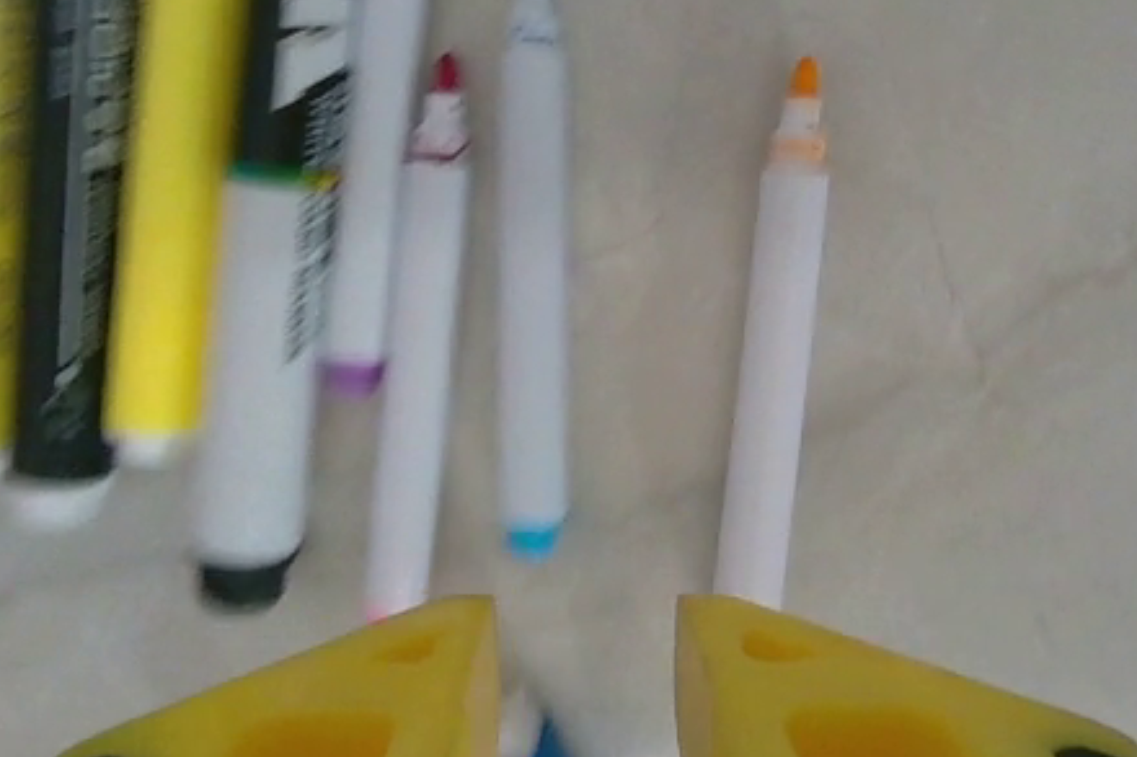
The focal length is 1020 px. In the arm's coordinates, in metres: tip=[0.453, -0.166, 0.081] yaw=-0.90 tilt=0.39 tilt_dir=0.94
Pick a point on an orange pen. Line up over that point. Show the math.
Orange pen: at (768, 368)
Where the gripper would land: (627, 469)
Error right in the image ≈ 0.020 m
Error up in the image ≈ 0.016 m
Image right, in the arm's axes = (cos(yaw), sin(yaw)) = (cos(-0.90), sin(-0.90)) = (0.622, -0.783)
Image up, in the arm's axes = (-sin(yaw), cos(yaw)) = (0.783, 0.622)
Move = error right × image right + error up × image up = 0.020 × (0.622, -0.783) + 0.016 × (0.783, 0.622) = (0.025, -0.006) m
New position = tip + move = (0.453, -0.166) + (0.025, -0.006) = (0.478, -0.172) m
Length of the move = √(0.025² + (-0.006)²) = 0.026 m
Lined up already (within 0.02 m)? 0.026 ≥ 0.02, so no
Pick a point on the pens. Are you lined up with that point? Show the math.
Pens: at (531, 264)
Where the gripper would land: (627, 469)
Error right in the image ≈ -0.013 m
Error up in the image ≈ 0.031 m
Image right, in the arm's axes = (cos(yaw), sin(yaw)) = (cos(-0.90), sin(-0.90)) = (0.622, -0.783)
Image up, in the arm's axes = (-sin(yaw), cos(yaw)) = (0.783, 0.622)
Move = error right × image right + error up × image up = -0.013 × (0.622, -0.783) + 0.031 × (0.783, 0.622) = (0.016, 0.029) m
New position = tip + move = (0.453, -0.166) + (0.016, 0.029) = (0.469, -0.137) m
Length of the move = √(0.016² + 0.029²) = 0.033 m
Lined up (within 0.02 m)? 0.033 ≥ 0.02, so no
